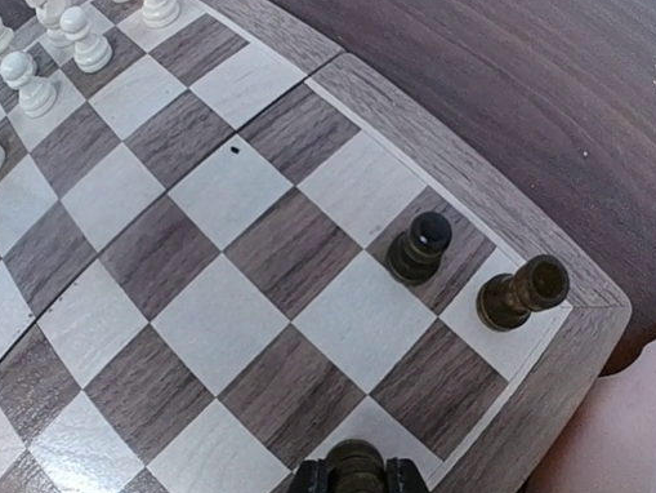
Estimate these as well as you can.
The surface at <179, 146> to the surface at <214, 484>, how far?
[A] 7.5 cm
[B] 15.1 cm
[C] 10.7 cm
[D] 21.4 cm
[C]
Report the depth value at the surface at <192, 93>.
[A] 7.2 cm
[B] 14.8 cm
[B]
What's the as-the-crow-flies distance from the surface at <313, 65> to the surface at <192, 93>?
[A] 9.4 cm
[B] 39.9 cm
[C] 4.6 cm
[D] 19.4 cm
[C]
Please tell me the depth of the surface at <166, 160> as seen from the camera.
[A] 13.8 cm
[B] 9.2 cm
[A]
